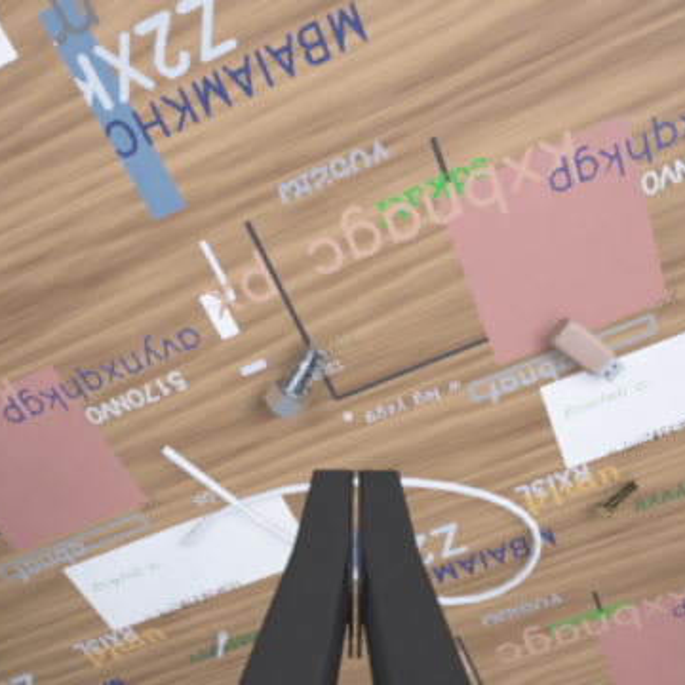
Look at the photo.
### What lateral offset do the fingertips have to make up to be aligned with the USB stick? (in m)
0.116m to the right

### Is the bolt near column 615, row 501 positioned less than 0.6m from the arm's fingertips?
yep

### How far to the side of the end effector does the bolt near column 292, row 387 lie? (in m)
0.032m to the left

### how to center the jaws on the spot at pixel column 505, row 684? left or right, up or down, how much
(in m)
0.106m to the right and 0.305m down

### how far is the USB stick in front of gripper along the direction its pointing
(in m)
roughly 0.177m

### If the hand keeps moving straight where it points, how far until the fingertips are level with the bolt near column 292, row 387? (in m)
roughly 0.166m

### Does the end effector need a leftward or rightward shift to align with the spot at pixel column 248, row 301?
left

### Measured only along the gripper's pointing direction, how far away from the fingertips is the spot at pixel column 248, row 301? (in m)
roughly 0.179m

